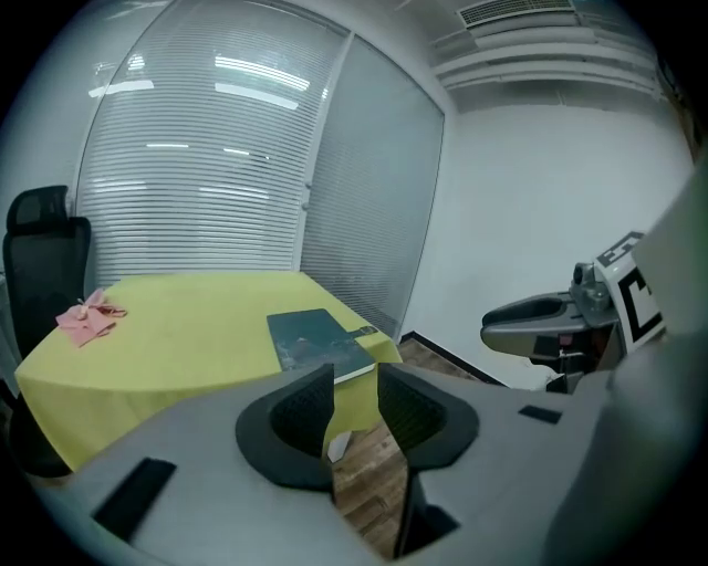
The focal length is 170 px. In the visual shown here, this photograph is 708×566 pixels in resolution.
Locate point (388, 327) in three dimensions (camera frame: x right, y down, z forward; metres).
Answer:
(0.301, 0.405, 1.439)

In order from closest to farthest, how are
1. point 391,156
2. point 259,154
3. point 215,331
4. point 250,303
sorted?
point 215,331 < point 250,303 < point 259,154 < point 391,156

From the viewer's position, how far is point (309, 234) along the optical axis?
2.566ft

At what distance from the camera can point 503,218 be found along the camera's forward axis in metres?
1.001

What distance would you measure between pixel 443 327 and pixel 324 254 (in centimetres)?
128.6

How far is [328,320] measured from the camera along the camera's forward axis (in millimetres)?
363

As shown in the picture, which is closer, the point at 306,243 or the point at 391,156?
the point at 306,243

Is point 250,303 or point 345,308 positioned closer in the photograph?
point 250,303

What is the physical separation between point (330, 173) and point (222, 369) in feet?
2.850

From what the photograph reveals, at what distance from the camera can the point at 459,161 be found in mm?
1125

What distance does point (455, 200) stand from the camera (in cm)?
121.9

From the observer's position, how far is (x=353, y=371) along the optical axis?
0.229 meters

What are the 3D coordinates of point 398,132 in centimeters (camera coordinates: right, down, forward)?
(28.9, -99.7, 86.2)

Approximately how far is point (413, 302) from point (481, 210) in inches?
39.45

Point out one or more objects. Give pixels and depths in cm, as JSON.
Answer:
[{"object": "notebook", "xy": [319, 344], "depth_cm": 27.6}]

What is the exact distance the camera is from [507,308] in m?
0.153

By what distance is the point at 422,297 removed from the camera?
1.536 meters

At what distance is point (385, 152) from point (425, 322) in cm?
149.6
